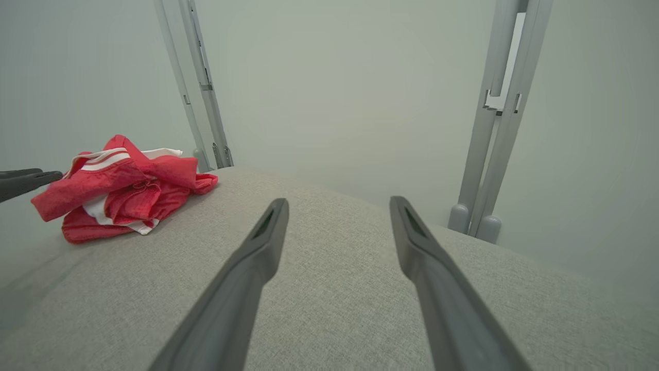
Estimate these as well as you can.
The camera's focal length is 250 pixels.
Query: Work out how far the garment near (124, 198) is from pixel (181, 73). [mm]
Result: Estimated: 820 mm.
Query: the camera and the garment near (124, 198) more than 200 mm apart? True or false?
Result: True
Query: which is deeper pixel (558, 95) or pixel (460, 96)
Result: The more distant is pixel (460, 96).
